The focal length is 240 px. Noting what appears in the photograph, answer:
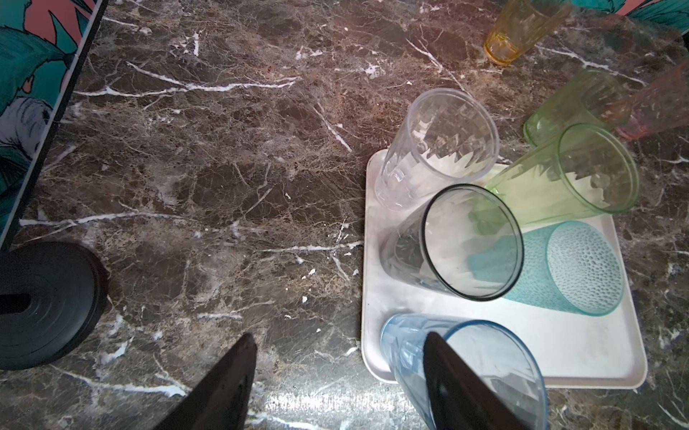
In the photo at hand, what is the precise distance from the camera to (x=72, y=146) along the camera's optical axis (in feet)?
0.975

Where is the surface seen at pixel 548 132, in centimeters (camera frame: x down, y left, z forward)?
(-10.8, -31.9, 36.5)

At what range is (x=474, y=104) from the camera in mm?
217

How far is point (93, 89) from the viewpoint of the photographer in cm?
31.8

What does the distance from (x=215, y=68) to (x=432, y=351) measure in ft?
1.365

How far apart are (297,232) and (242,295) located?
0.092 m

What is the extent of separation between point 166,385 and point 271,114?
323mm

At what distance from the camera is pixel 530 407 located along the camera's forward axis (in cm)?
15.7

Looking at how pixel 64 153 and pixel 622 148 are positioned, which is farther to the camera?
pixel 64 153

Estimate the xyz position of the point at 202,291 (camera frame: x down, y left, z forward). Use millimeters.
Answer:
(88, 156, 277)

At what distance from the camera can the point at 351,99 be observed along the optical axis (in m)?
0.371

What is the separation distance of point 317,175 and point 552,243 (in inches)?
10.29

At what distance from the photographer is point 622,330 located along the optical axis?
33.3 centimetres

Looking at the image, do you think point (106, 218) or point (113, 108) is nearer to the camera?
point (106, 218)

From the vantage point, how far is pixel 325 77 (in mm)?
374

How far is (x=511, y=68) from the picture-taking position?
437 mm

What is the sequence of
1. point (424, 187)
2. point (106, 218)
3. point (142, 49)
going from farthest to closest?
point (142, 49) > point (106, 218) > point (424, 187)
